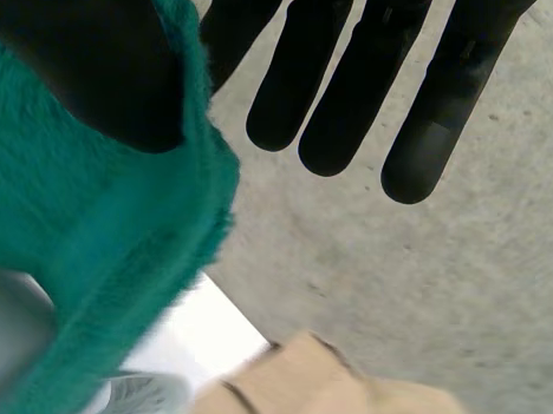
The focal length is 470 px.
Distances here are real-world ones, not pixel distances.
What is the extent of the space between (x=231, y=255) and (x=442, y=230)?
0.30 meters

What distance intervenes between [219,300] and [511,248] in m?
0.41

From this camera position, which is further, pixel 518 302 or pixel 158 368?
pixel 518 302

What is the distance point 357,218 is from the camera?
656 millimetres

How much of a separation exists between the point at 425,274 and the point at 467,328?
0.307ft

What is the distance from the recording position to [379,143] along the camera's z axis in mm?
636

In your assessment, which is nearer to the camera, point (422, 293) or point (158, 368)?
point (158, 368)

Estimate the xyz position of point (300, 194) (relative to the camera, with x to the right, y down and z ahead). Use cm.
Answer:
(3.4, -1.9, 66.5)

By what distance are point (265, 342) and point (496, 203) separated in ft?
1.24

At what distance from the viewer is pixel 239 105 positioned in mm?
662

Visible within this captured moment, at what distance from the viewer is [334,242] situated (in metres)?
0.67

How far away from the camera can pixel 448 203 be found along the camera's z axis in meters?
0.63

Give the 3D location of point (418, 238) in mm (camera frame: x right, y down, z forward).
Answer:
(195, 43, 645)

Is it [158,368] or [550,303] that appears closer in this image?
[158,368]

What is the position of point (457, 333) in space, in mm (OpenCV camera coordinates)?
(251, 175, 654)

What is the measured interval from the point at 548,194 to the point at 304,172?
1.051 ft

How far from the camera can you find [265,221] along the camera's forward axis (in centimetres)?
68.0

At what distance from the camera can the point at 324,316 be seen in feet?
2.25

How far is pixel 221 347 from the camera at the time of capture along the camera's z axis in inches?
23.13

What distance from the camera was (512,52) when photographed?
59.1 centimetres

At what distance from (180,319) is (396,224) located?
314 millimetres
